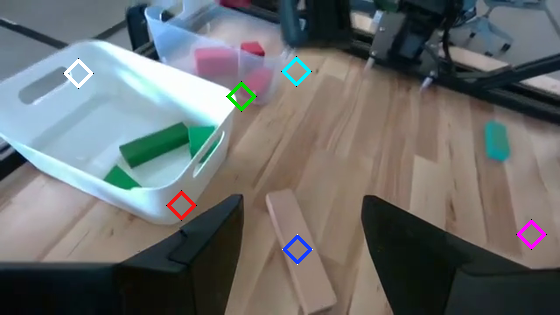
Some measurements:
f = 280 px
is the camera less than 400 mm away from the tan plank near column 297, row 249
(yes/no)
Yes.

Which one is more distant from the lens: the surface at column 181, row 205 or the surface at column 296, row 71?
The surface at column 296, row 71.

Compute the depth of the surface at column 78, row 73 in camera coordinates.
Approx. 315 mm.

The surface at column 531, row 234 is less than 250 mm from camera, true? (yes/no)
No.

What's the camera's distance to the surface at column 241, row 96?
Approx. 411 mm.

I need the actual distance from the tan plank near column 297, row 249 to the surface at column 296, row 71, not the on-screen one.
Approx. 311 mm.

